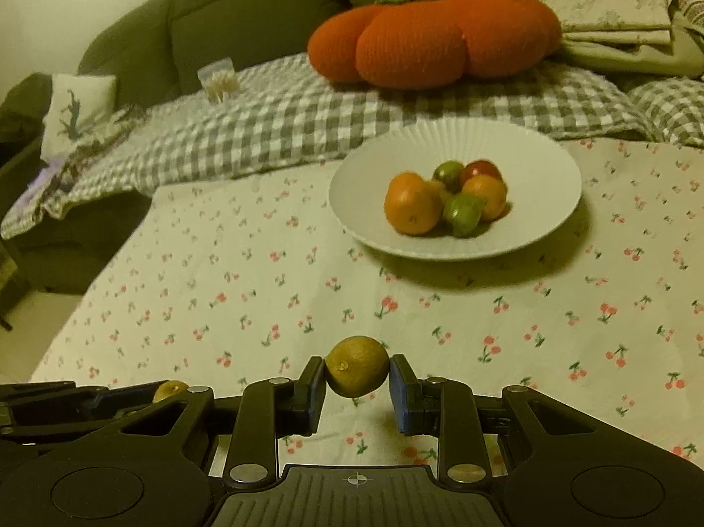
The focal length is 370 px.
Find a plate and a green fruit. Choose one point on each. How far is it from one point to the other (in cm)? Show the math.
Plate: at (541, 175), depth ≈ 27.9 cm
Green fruit: at (464, 209), depth ≈ 24.7 cm
Offset across the image ≈ 9.0 cm
Depth offset = 27.9 − 24.7 = 3.2 cm
Distance = √(offset across the image² + depth offset²) = √(9.0² + 3.2²) = 9.6 cm
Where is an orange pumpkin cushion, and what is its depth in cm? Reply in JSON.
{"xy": [483, 34], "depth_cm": 32.4}
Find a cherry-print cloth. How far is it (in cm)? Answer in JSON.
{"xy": [627, 314], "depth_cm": 19.4}
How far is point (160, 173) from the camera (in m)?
0.499
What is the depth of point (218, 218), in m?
0.409
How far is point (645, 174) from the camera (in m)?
0.281
